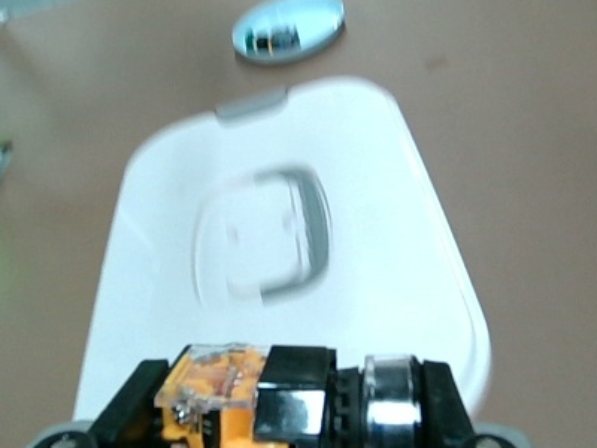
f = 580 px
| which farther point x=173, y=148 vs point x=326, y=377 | Point x=173, y=148. |
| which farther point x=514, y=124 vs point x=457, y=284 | Point x=514, y=124. |
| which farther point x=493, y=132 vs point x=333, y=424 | Point x=493, y=132. |
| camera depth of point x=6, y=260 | 715 millimetres. |
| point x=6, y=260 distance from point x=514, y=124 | 619 millimetres. |
